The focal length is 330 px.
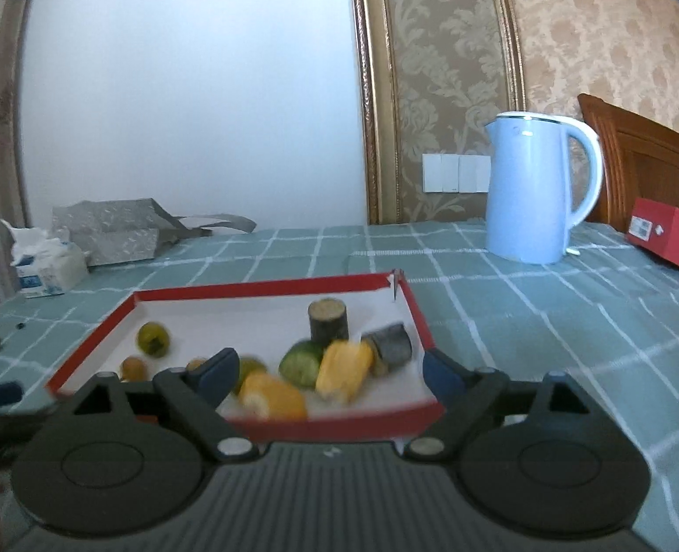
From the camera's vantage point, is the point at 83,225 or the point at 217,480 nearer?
the point at 217,480

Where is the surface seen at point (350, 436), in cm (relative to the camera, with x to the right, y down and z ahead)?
(0.7, 9.6, 18.0)

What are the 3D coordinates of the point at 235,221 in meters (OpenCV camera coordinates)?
(-0.214, -0.112, 0.649)

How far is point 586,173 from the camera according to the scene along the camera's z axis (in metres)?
0.691

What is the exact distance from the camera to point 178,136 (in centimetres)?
74.0

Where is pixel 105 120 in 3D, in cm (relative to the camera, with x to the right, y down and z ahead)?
(-69.4, -46.4, 70.8)

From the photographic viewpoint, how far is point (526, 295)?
354 millimetres

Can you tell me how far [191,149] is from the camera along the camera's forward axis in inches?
29.73

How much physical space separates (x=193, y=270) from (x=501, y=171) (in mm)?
514

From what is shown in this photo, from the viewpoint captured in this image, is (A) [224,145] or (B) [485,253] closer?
(B) [485,253]

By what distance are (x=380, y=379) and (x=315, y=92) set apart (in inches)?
27.89

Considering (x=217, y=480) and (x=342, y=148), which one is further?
(x=342, y=148)

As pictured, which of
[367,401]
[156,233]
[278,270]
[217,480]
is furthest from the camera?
[156,233]

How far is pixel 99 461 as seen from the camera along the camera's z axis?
0.041 m

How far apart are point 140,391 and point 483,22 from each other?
35.32 inches

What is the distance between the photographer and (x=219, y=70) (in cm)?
67.9

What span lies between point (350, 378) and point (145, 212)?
516 millimetres

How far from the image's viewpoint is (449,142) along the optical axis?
67.4 centimetres

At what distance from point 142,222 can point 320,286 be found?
1.340 feet

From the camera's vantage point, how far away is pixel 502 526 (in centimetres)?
3.4

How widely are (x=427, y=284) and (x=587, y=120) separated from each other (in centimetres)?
76.7

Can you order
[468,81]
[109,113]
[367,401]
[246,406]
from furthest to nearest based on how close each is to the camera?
[109,113], [468,81], [367,401], [246,406]

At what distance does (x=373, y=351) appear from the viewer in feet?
0.759
